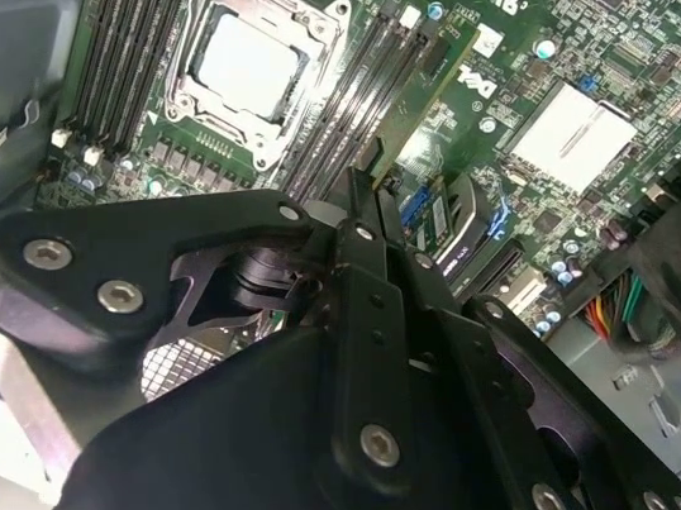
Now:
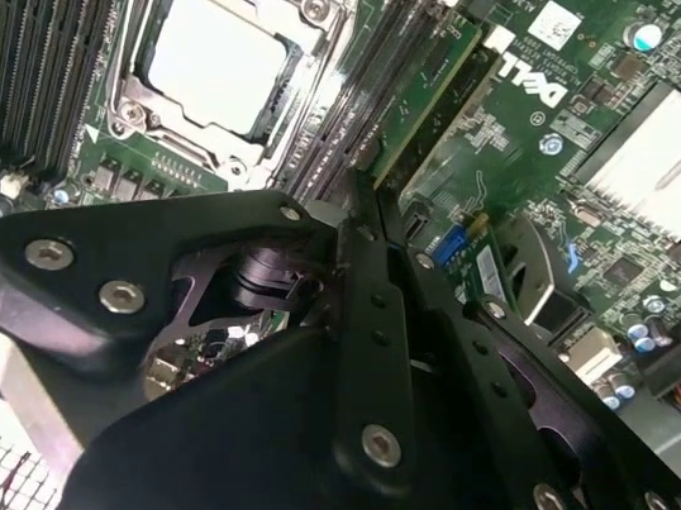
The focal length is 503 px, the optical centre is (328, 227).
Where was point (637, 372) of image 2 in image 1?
[562, 302]
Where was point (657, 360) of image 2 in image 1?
[574, 289]
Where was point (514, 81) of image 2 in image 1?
[459, 79]
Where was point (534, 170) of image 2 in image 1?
[477, 144]
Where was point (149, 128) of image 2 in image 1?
[197, 113]
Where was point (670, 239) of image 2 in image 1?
[578, 196]
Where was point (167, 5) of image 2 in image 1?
[214, 25]
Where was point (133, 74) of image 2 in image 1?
[187, 73]
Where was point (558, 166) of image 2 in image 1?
[494, 141]
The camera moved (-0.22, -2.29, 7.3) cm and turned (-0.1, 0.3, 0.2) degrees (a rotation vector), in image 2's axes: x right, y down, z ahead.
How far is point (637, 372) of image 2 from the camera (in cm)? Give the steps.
Match in image 1: (562, 302)
Lens distortion: small
With the camera's turn undone = (562, 302) rotated by (0.1, -0.3, -0.2) degrees = (559, 300)
Shift in x = 559 - 637 = -78 px
Pixels from centre = 559 - 328 = 231 px
Depth = (focal length * move right - pixels from centre * move ahead) / shift = (503 * (-0.22) - 231 * 7.3) / (-78) = (-110.66 - 1686.3) / (-78) = -1796.96 / (-78) = 23.0 cm
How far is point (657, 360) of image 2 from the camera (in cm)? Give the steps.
Match in image 1: (574, 289)
Lens distortion: small
With the camera's turn undone = (574, 289) rotated by (0.1, -0.3, -0.2) degrees = (571, 287)
Shift in x = 571 - 657 = -86 px
Pixels from centre = 571 - 328 = 243 px
Depth = (focal length * move right - pixels from centre * move ahead) / shift = (503 * (-0.22) - 243 * 7.3) / (-86) = (-110.66 - 1773.9) / (-86) = -1884.56 / (-86) = 21.9 cm
